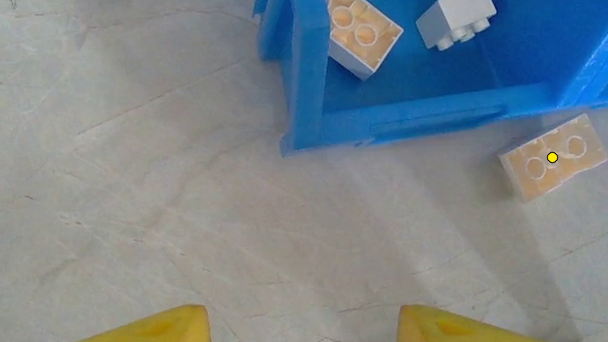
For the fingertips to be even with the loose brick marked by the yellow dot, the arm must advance 17.9 cm.
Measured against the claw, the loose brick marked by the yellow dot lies right.
